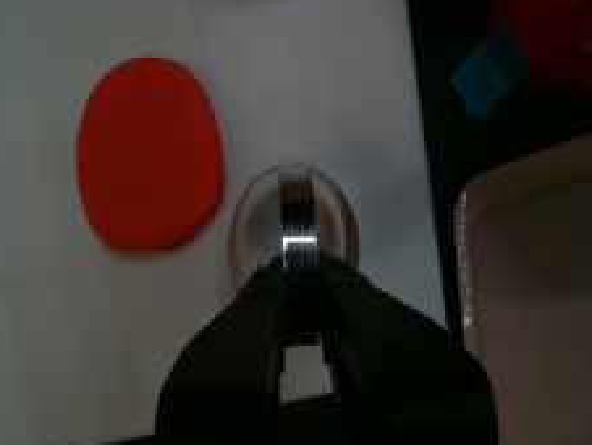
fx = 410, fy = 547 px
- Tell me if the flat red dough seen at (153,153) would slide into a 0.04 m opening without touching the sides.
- nope
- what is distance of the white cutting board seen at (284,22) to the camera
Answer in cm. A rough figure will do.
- 22 cm
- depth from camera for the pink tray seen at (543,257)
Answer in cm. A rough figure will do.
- 24 cm
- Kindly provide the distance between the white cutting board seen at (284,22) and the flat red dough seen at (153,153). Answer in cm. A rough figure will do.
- 9 cm
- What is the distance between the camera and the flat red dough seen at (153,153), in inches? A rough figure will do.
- 9 in
